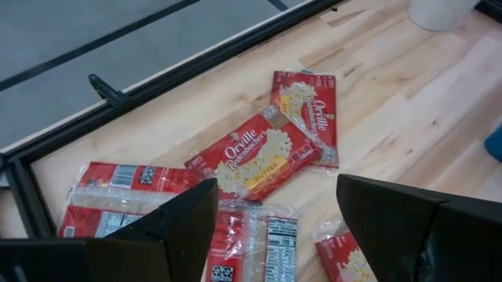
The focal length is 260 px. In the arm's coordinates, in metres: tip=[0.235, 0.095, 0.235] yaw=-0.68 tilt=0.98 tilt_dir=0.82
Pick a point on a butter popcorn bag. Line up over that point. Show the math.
Butter popcorn bag: at (255, 157)
Going straight down, the gripper lands at: (243, 271)
Gap right in the picture ≈ 0.012 m
Gap up in the picture ≈ 0.140 m
Picture right, in the arm's axes = (cos(yaw), sin(yaw)) = (cos(-0.68), sin(-0.68)) = (0.778, -0.629)
Picture up, in the arm's axes = (-sin(yaw), cos(yaw)) = (0.629, 0.778)
Move = gap right · picture right + gap up · picture up = 0.012 · (0.778, -0.629) + 0.140 · (0.629, 0.778) = (0.097, 0.101) m
New position = tip + move = (0.235, 0.095) + (0.097, 0.101) = (0.332, 0.196) m
Length of the move = √(0.097² + 0.101²) = 0.140 m
Lined up already (within 0.02 m)? 0.140 ≥ 0.02, so no
